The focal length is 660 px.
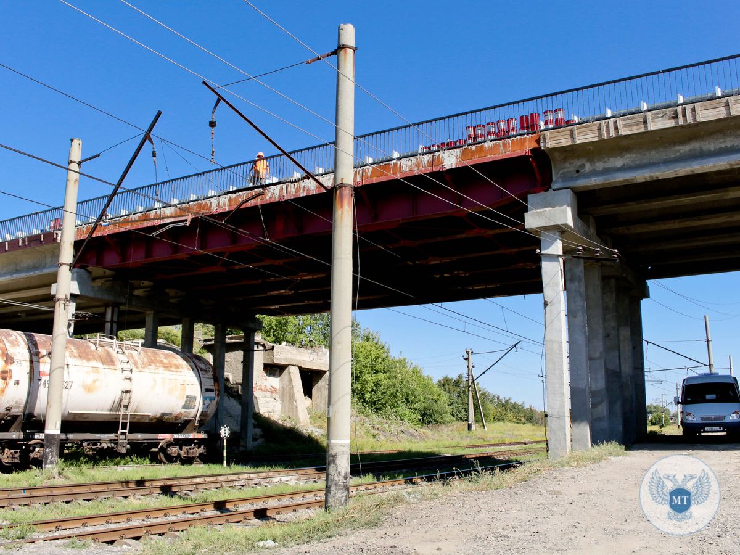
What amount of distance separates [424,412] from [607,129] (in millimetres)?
54768

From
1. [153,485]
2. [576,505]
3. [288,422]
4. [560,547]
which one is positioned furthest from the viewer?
[288,422]

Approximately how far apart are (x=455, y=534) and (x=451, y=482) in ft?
18.0

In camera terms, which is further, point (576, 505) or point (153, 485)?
point (153, 485)

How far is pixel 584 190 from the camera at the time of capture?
68.3 ft

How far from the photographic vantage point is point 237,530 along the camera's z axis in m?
11.0

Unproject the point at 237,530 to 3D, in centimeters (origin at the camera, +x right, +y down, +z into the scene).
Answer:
(-221, 422, 1095)

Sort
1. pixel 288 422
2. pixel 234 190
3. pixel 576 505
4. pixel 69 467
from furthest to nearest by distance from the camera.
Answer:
pixel 288 422, pixel 234 190, pixel 69 467, pixel 576 505

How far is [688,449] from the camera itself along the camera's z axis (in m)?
20.7

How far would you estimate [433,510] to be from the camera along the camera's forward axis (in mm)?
10977

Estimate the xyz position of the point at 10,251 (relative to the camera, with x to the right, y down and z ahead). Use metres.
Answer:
(-16.87, -1.20, 30.84)

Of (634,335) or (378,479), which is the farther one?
(634,335)

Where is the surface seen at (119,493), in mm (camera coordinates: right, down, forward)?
(-5726, 4949, 15039)

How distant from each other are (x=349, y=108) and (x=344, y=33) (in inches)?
63.6

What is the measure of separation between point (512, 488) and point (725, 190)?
13.4 metres

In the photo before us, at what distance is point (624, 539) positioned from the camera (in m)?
8.17

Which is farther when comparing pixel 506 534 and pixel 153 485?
pixel 153 485

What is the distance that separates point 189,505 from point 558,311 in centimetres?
1194

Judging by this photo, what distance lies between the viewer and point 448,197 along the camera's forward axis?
21656 millimetres

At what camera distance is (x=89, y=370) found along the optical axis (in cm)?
2159

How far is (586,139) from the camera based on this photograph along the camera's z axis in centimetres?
1923

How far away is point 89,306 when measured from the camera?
127 ft

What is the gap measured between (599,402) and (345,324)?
15.3 meters
